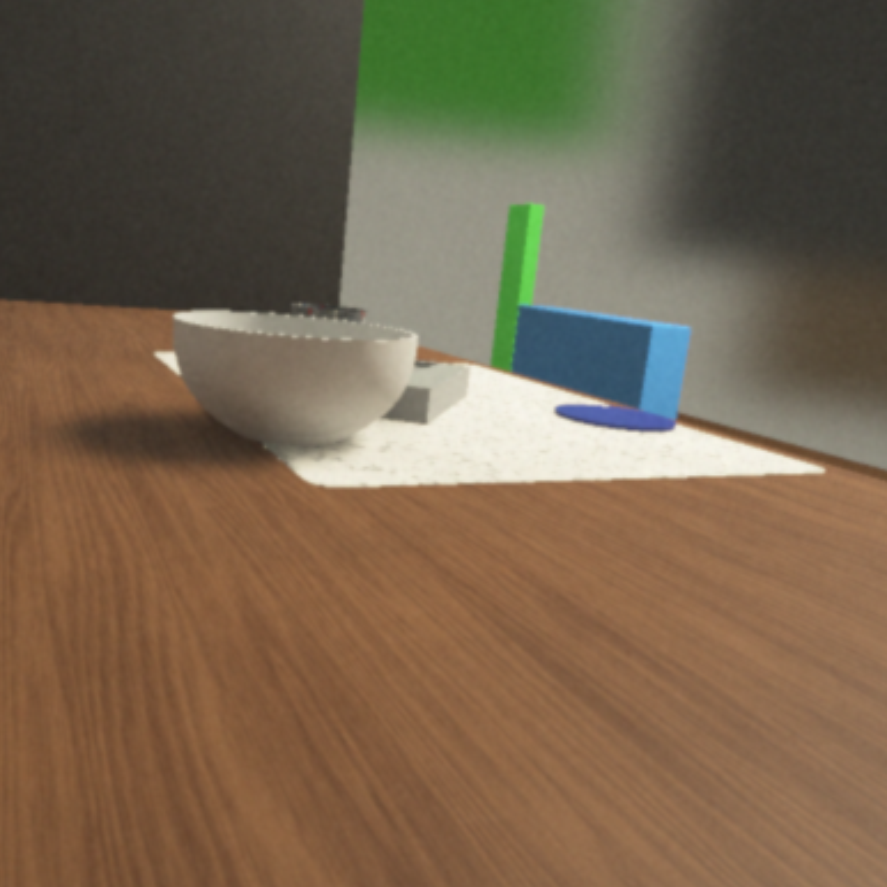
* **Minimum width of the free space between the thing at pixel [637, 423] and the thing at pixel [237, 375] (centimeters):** 17 centimeters
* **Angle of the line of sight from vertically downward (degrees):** 78°
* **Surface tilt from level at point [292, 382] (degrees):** 76°
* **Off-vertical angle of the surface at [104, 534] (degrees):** 90°
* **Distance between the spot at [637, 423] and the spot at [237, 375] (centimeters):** 31 centimeters
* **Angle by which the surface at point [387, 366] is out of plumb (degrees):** 6°
